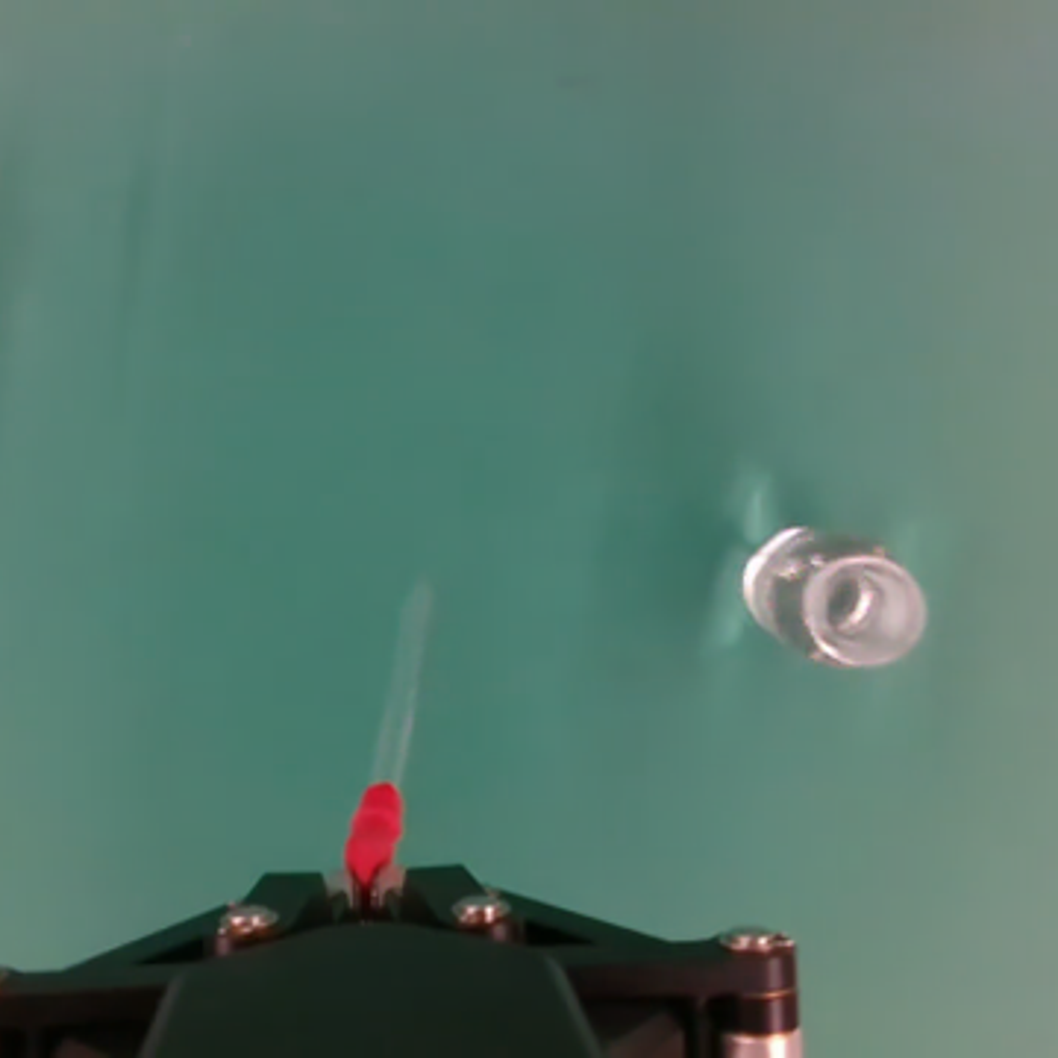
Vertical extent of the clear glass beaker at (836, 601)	7.4 centimeters
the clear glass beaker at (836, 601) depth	44.7 centimeters
